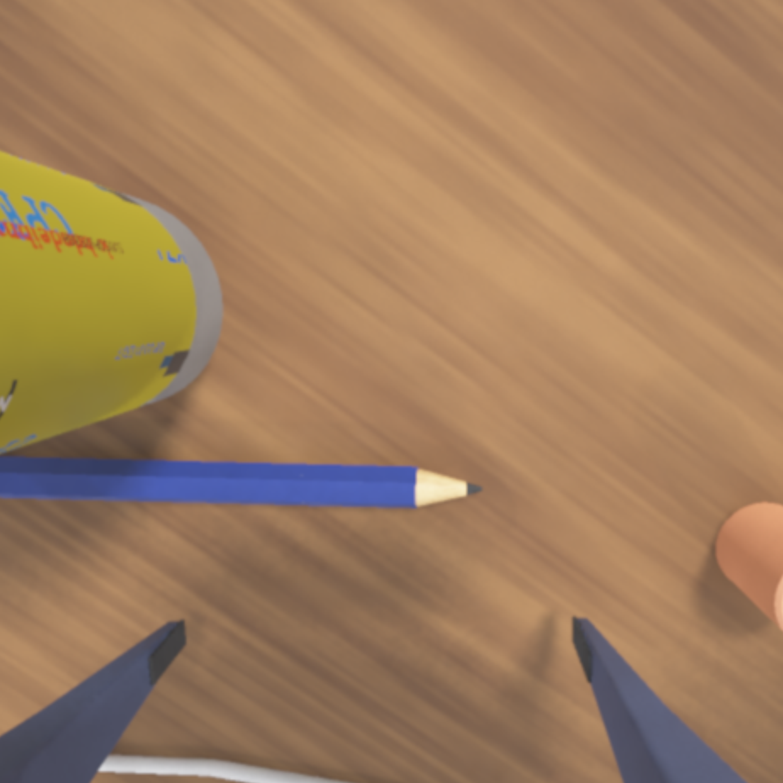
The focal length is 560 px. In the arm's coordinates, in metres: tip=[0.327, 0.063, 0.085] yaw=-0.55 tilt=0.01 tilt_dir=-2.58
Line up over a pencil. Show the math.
Pencil: pixel (192, 482)
Going straight down, the gripper lands at: (386, 593)
Gap right in the image: about -0.045 m
Gap up in the image: about 0.035 m
Image right, in the arm's axes = (cos(yaw), sin(yaw)) = (cos(-0.55), sin(-0.55)) = (0.853, -0.523)
Image up, in the arm's axes = (-sin(yaw), cos(yaw)) = (0.523, 0.853)
Move = gap right * image right + gap up * image up = -0.045 * (0.853, -0.523) + 0.035 * (0.523, 0.853) = (-0.020, 0.053) m
New position = tip + move = (0.327, 0.063) + (-0.020, 0.053) = (0.307, 0.116) m
Length of the move = sqrt((-0.020)^2 + 0.053^2) = 0.057 m
Lined up already (within 0.02 m)? 0.057 >= 0.02, so no
